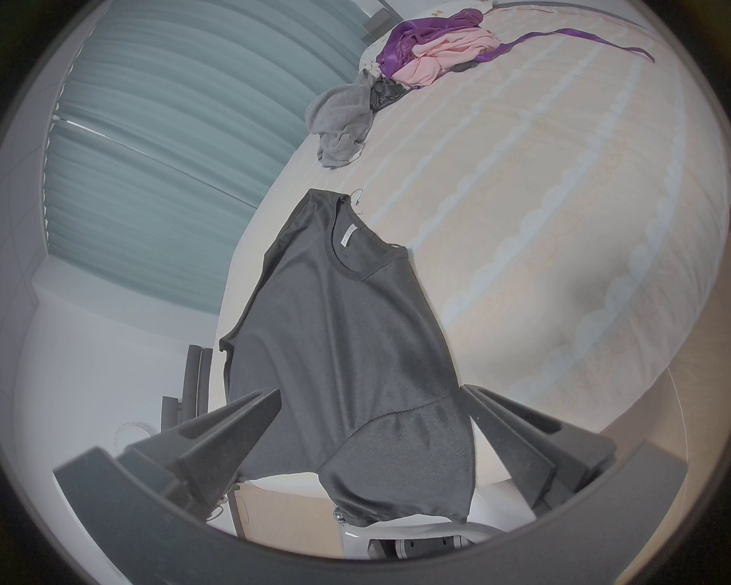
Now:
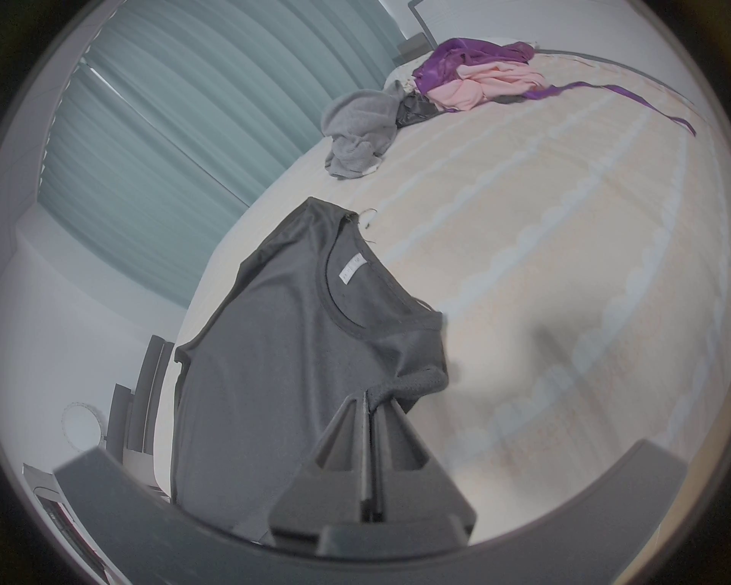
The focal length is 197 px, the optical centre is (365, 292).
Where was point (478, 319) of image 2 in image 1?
[430, 247]
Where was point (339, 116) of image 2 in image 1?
[319, 116]
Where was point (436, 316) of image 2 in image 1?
[401, 249]
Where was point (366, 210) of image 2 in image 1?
[355, 191]
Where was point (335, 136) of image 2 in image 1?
[320, 134]
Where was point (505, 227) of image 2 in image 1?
[448, 182]
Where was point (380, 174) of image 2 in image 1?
[362, 159]
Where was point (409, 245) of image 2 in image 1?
[386, 210]
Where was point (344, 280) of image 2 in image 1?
[344, 244]
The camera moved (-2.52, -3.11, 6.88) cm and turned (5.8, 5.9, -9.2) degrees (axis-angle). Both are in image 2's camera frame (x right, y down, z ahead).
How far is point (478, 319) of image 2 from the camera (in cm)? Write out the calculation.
In image 1: (430, 247)
Lens distortion: too large to triangulate
Estimated depth ≈ 11.3 cm
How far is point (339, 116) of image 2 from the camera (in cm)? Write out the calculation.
In image 1: (319, 116)
Lens distortion: too large to triangulate
Estimated depth ≈ 30.1 cm
